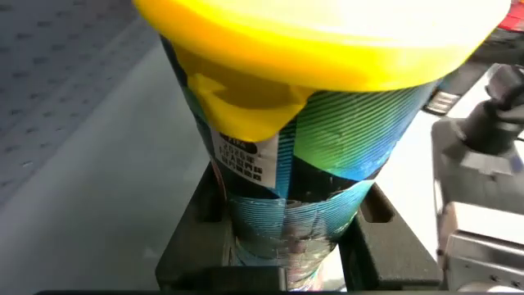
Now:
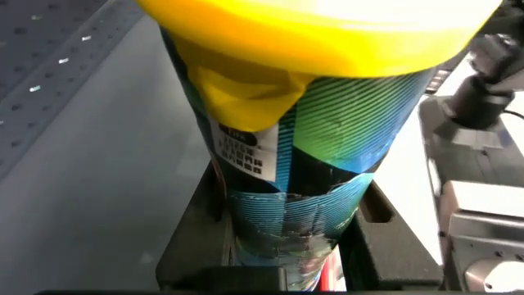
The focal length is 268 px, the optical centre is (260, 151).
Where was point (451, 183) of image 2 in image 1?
[453, 204]
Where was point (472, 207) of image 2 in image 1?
[472, 229]
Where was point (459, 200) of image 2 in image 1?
[459, 221]
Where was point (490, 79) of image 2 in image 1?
[501, 106]
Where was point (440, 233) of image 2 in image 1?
[438, 252]
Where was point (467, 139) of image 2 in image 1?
[476, 163]
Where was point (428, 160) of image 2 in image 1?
[434, 180]
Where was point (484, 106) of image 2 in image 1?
[495, 132]
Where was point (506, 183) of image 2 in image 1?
[511, 210]
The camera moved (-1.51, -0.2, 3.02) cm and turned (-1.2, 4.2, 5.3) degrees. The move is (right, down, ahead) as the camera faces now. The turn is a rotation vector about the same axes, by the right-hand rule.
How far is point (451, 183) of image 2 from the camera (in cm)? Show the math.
Same point in image 1: (453, 204)
Lens distortion: small
With the camera's turn undone = (453, 204) rotated by (1.2, -4.2, -5.3) degrees = (428, 180)
Disparity in x = 428 - 451 = -23 px
Pixels from centre = 428 - 260 = 168 px
Depth = (focal length * move right - pixels from centre * move ahead) / disparity = (268 * (-1.51) - 168 * 3.02) / (-23) = (-404.68 - 507.36) / (-23) = -912.04 / (-23) = 39.7 cm
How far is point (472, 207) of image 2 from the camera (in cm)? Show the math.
Same point in image 1: (472, 229)
Lens distortion: small
With the camera's turn undone = (472, 229) rotated by (1.2, -4.2, -5.3) degrees = (446, 201)
Disparity in x = 446 - 472 = -26 px
Pixels from centre = 446 - 260 = 186 px
Depth = (focal length * move right - pixels from centre * move ahead) / disparity = (268 * (-1.51) - 186 * 3.02) / (-26) = (-404.68 - 561.72) / (-26) = -966.4 / (-26) = 37.2 cm
